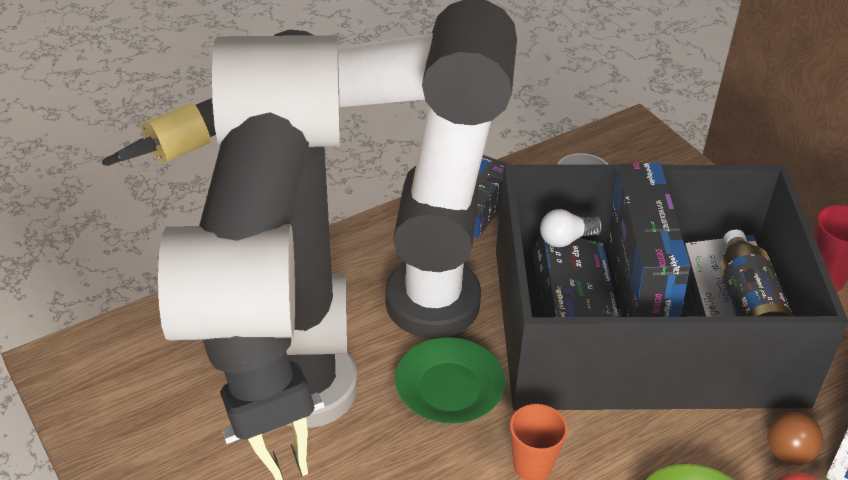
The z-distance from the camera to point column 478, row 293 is 5 feet.
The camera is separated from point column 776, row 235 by 5 feet.
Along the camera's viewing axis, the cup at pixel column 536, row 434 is 5 feet out.
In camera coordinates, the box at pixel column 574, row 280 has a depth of 5 feet.
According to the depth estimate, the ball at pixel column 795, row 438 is 5 feet from the camera.
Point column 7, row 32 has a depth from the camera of 12 feet.
